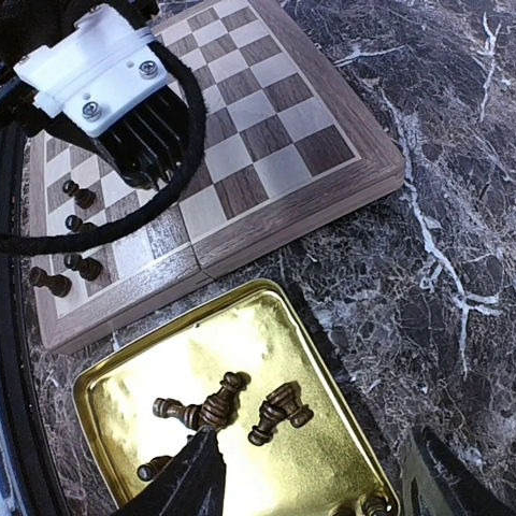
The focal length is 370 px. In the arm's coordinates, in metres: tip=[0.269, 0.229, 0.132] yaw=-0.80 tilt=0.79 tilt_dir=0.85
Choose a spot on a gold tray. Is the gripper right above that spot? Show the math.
Gold tray: pixel (316, 468)
Spot straight below the gripper: (332, 413)
Offset right in the image: about -0.009 m
Offset up in the image: about -0.034 m
Image right, in the arm's axes = (cos(yaw), sin(yaw)) = (cos(-0.80), sin(-0.80)) = (0.697, -0.717)
Image up, in the arm's axes = (-sin(yaw), cos(yaw)) = (0.717, 0.697)
Move = offset right * image right + offset up * image up = -0.009 * (0.697, -0.717) + (-0.034) * (0.717, 0.697) = (-0.031, -0.017) m
Target = tip + move = (0.269, 0.229) + (-0.031, -0.017) = (0.238, 0.212) m
Distance to move = sqrt((-0.031)^2 + (-0.017)^2) = 0.035 m
Lined up (within 0.02 m)? 0.035 >= 0.02, so no
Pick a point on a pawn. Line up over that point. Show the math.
Pawn: pixel (58, 284)
Spot straight below the gripper: (332, 413)
Offset right in the image: about -0.190 m
Offset up in the image: about 0.076 m
Image right, in the arm's axes = (cos(yaw), sin(yaw)) = (cos(-0.80), sin(-0.80)) = (0.697, -0.717)
Image up, in the arm's axes = (-sin(yaw), cos(yaw)) = (0.717, 0.697)
Move = offset right * image right + offset up * image up = -0.190 * (0.697, -0.717) + 0.076 * (0.717, 0.697) = (-0.078, 0.189) m
Target = tip + move = (0.269, 0.229) + (-0.078, 0.189) = (0.191, 0.418) m
Distance to move = sqrt((-0.078)^2 + 0.189^2) = 0.204 m
Lined up before the move (within 0.02 m)? 0.204 >= 0.02, so no
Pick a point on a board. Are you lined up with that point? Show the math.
Board: pixel (299, 155)
Spot straight below the gripper: (332, 413)
Offset right in the image: about -0.016 m
Offset up in the image: about 0.157 m
Image right, in the arm's axes = (cos(yaw), sin(yaw)) = (cos(-0.80), sin(-0.80)) = (0.697, -0.717)
Image up, in the arm's axes = (-sin(yaw), cos(yaw)) = (0.717, 0.697)
Move = offset right * image right + offset up * image up = -0.016 * (0.697, -0.717) + 0.157 * (0.717, 0.697) = (0.101, 0.121) m
Target = tip + move = (0.269, 0.229) + (0.101, 0.121) = (0.370, 0.350) m
Distance to move = sqrt(0.101^2 + 0.121^2) = 0.158 m
Lined up (within 0.02 m)? 0.158 >= 0.02, so no
